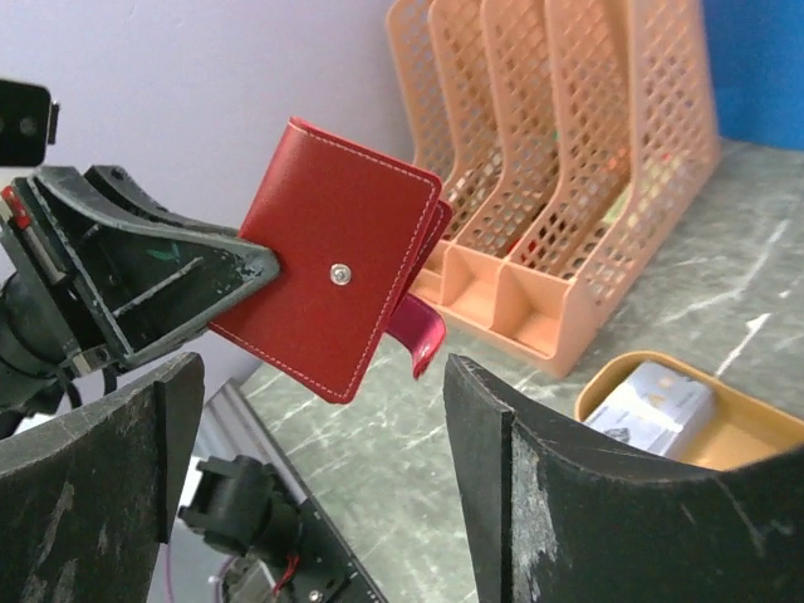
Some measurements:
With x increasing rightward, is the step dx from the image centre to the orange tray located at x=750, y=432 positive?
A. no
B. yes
B.
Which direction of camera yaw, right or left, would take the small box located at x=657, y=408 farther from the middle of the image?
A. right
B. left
B.
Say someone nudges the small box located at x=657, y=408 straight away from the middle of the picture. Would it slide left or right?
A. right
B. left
A.
